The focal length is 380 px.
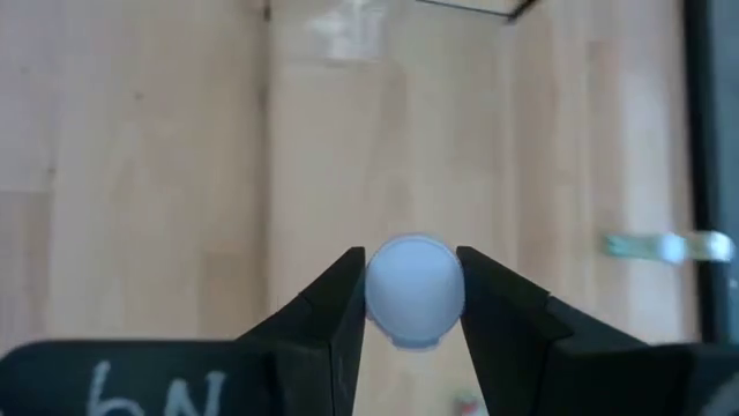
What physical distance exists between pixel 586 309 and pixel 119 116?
448 millimetres

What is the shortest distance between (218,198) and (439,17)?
0.740ft

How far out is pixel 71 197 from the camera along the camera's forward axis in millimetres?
256

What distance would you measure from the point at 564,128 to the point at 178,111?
36.1 cm

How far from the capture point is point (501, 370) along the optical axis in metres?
0.071

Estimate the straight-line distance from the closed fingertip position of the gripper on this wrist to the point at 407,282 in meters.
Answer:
0.014

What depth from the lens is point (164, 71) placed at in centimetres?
27.9

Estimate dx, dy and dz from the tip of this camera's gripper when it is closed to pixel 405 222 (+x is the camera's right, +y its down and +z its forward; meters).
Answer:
(0.017, -0.006, 0.170)

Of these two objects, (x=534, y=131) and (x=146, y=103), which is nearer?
(x=146, y=103)

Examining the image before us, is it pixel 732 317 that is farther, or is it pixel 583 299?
pixel 732 317

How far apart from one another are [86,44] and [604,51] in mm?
489

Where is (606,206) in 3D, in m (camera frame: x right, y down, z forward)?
(0.253, 0.000, 0.395)

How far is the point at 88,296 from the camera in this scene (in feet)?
0.834

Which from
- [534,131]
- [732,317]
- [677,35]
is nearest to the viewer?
[534,131]

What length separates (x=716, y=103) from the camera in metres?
0.423

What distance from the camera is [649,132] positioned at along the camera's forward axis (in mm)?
422

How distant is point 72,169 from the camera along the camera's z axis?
25.7 centimetres

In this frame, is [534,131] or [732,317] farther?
[732,317]

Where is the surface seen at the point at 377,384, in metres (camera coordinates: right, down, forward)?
(0.006, 0.125, 0.263)

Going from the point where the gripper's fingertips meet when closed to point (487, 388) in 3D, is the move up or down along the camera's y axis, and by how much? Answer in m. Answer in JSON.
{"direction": "down", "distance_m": 0.020}

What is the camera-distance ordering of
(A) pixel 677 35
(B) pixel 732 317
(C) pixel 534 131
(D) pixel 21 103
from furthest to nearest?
(A) pixel 677 35
(B) pixel 732 317
(C) pixel 534 131
(D) pixel 21 103

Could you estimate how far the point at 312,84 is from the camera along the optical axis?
0.874 ft

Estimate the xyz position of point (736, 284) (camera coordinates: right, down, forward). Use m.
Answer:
(0.414, 0.089, 0.418)

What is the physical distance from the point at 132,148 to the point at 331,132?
0.145 meters

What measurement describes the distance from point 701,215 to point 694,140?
8.7 cm

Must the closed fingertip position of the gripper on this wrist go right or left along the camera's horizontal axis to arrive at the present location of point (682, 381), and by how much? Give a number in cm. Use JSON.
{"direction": "right", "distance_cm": 2.0}

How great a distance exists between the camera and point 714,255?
0.349 m
